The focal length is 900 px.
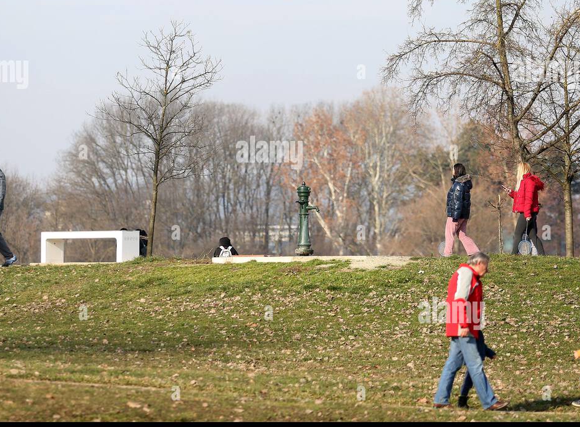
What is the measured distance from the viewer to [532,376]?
40.4 feet

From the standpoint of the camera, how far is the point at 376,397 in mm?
10338

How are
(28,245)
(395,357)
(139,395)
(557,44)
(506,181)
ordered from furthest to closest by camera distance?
(28,245), (506,181), (557,44), (395,357), (139,395)

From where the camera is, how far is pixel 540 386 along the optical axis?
11.4 m

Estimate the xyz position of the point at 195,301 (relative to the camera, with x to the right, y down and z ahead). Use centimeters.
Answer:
(-182, 170, 1742)

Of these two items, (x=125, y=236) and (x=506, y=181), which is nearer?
(x=125, y=236)

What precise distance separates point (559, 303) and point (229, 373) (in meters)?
6.84

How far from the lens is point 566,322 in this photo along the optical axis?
591 inches

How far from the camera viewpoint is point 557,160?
2583cm

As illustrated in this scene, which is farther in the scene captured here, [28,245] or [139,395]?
[28,245]

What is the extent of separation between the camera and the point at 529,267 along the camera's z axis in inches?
697

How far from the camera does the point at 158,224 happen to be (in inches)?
2613

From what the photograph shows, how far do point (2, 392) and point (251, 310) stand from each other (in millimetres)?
8343

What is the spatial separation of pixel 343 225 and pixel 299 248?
146 ft

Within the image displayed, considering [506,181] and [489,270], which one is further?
[506,181]

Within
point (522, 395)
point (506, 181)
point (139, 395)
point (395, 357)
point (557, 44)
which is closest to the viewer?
point (139, 395)

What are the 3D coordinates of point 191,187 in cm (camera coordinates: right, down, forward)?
(-761, -200, 6938)

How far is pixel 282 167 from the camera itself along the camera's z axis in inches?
2662

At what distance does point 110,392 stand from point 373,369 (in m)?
4.65

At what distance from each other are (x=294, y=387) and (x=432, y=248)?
51.9 m

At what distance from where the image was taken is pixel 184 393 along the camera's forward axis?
9.49 m

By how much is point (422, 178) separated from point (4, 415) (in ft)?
192
